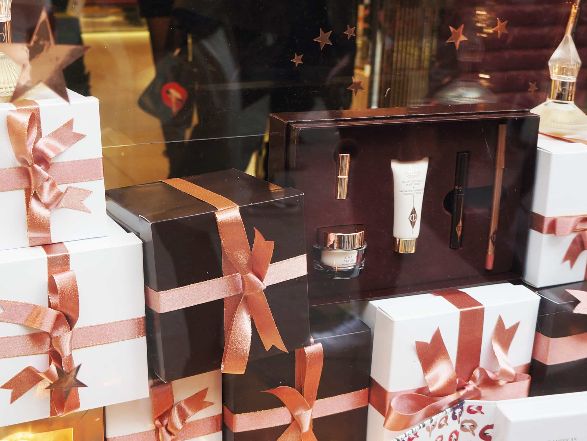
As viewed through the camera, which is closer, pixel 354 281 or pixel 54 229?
pixel 54 229

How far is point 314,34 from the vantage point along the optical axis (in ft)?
3.06

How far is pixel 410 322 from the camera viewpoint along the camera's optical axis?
0.83 meters

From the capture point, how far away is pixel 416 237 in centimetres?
90

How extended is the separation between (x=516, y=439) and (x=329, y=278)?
24 centimetres

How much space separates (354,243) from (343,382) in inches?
5.7

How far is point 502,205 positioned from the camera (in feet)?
3.12

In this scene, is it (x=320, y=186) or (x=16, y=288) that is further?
(x=320, y=186)

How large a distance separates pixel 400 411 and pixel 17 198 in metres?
0.44

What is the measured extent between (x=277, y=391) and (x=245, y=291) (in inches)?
4.9

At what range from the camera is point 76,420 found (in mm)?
744

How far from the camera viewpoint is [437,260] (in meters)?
0.94

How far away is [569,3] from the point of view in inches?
41.5

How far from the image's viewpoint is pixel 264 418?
0.82 m

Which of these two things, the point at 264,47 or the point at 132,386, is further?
the point at 264,47

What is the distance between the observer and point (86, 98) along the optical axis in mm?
722

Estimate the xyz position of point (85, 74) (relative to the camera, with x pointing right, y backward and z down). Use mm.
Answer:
(-220, -835, -155)

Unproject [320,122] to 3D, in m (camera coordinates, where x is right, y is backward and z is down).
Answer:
(0.03, -0.84, -0.10)

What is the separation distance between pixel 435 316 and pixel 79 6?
1.59 feet

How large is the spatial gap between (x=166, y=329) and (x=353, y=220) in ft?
0.87

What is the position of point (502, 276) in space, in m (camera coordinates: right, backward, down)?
(0.24, -0.97, 0.07)
